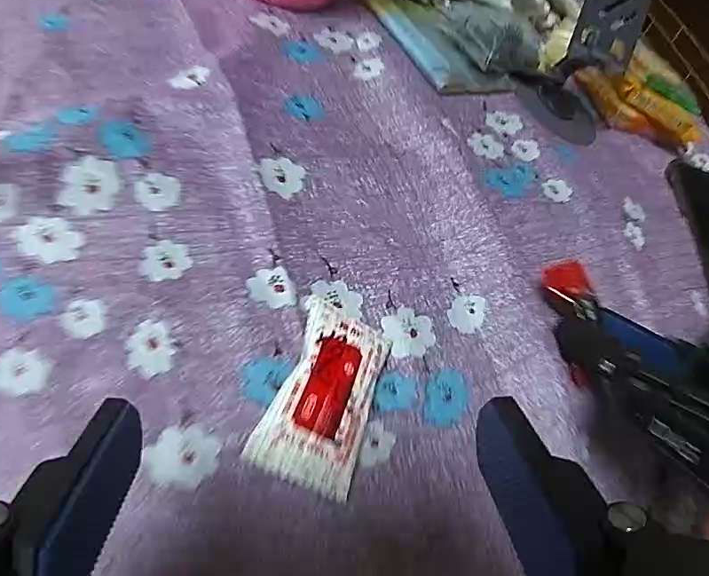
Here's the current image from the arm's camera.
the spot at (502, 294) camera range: 24.6 cm
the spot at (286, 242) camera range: 22.5 cm
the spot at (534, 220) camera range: 29.2 cm
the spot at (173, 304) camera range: 19.5 cm
